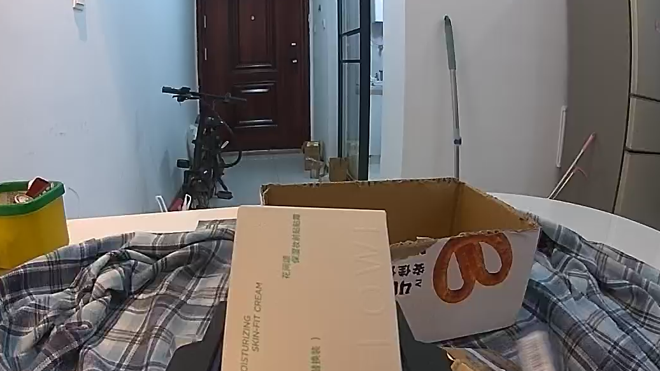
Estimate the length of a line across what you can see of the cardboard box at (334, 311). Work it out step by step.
Actual size ≈ 4.0 cm
Edge pixels: (227, 308), (395, 314)
Size in pixels = sqrt((395 - 227)^2 + (314 - 308)^2) = 168 px
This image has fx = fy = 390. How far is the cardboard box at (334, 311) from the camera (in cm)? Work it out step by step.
Distance from the camera = focal length * actual size / size in pixels = 390 * 4.0 / 168 = 9.3 cm
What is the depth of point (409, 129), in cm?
162.6
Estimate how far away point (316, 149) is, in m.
3.52
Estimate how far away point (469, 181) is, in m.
1.74
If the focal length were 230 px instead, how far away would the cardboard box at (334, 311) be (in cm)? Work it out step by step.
Distance from the camera = focal length * actual size / size in pixels = 230 * 4.0 / 168 = 5.5 cm
